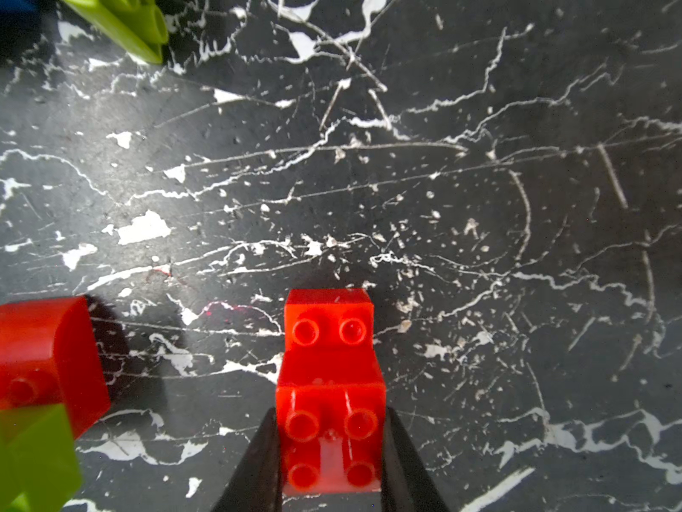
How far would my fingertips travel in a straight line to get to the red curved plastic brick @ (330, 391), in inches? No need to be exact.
The red curved plastic brick @ (330, 391) is 1 in away.
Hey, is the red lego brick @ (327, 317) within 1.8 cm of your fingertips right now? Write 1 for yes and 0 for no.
0
